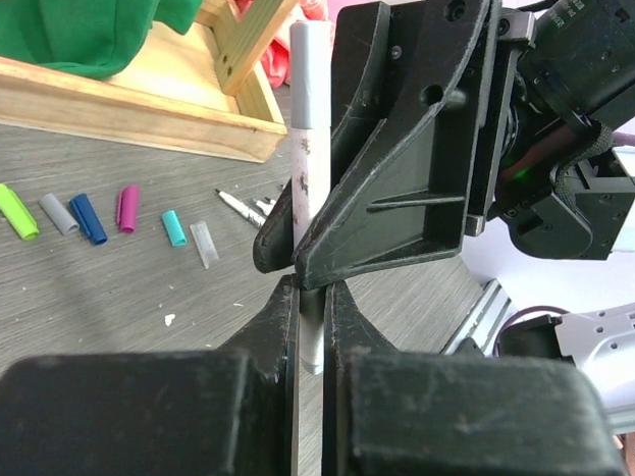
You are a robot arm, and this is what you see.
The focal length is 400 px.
* **pixel <514, 273> depth value:** 71.6 centimetres
* **pixel <447, 14> depth value:** 14.5 centimetres
* **pixel <62, 208> depth value:** 28.7 centimetres
